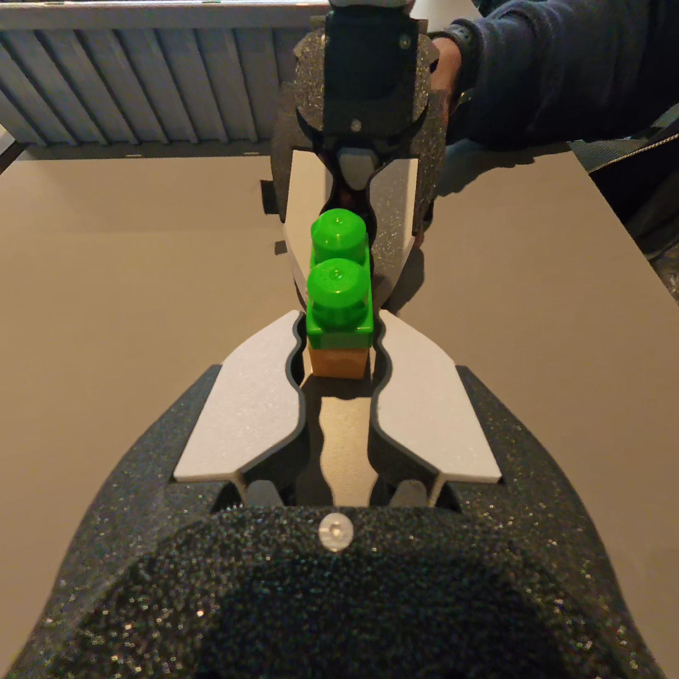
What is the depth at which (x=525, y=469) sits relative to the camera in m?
0.062

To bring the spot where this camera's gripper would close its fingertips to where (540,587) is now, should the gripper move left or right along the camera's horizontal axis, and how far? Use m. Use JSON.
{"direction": "right", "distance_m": 0.031}

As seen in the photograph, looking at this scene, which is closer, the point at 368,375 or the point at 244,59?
the point at 368,375

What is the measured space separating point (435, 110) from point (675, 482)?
9.32 inches

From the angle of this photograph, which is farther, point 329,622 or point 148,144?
point 148,144

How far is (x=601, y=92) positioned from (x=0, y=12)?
49.3cm

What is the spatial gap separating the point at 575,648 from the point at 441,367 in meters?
0.062

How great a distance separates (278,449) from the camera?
67 mm

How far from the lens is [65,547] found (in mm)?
138

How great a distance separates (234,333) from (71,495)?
119 millimetres

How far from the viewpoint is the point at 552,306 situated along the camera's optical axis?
0.207 meters

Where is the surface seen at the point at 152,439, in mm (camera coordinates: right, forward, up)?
(-45, 69, -24)

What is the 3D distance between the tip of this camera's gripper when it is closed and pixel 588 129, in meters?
0.353

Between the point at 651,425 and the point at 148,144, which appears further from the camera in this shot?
the point at 148,144

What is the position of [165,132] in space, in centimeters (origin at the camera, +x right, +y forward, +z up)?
(-18.3, 30.0, 21.8)

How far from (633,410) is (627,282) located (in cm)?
10.7

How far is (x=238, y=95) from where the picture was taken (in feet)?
0.900

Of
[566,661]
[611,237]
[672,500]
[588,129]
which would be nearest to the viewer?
[566,661]

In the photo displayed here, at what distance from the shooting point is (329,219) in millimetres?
136

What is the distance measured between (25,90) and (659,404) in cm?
56.4

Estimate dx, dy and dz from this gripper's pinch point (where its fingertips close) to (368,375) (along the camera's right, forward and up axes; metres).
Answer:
(0.019, 0.040, -0.035)

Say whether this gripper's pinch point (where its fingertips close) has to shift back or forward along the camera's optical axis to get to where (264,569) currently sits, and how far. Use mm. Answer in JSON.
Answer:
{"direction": "back", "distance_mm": 98}

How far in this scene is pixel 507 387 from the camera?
17.8 cm

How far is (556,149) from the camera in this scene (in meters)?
0.301

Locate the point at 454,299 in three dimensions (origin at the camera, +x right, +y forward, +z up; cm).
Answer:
(8.5, 21.0, 2.9)

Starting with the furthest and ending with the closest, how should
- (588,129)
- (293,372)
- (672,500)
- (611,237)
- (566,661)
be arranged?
(588,129)
(611,237)
(672,500)
(293,372)
(566,661)

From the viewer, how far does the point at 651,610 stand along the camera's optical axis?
0.417 feet
